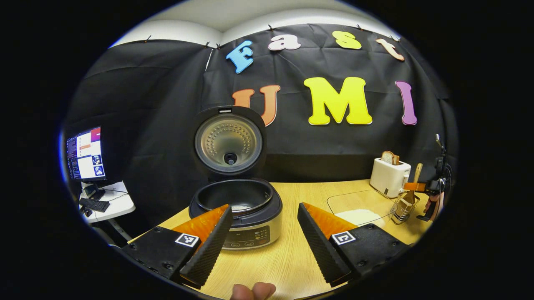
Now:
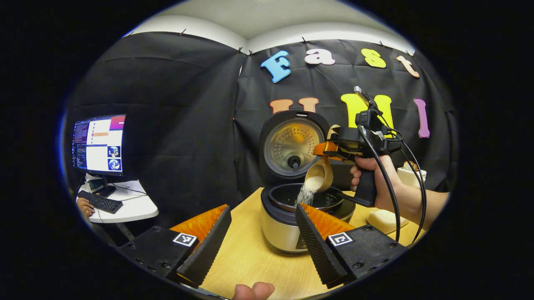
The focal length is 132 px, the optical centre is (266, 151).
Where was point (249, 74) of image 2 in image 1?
[215, 68]
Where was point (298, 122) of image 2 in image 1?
[225, 118]
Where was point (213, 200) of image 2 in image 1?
[189, 193]
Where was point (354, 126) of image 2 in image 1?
[319, 111]
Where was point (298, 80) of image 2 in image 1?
[260, 68]
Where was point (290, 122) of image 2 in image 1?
[217, 119]
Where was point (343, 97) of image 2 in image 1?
[306, 82]
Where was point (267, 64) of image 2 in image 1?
[232, 55]
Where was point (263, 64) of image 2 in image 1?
[227, 56]
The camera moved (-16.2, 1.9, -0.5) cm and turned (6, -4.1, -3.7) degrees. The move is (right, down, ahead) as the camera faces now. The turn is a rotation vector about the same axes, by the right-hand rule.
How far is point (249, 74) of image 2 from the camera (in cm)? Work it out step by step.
Match in image 1: (215, 68)
Lens distortion: too large to triangulate
Estimated depth ≈ 90.6 cm
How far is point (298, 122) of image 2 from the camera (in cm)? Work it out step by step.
Match in image 1: (225, 118)
Lens distortion: too large to triangulate
Estimated depth ≈ 33.5 cm
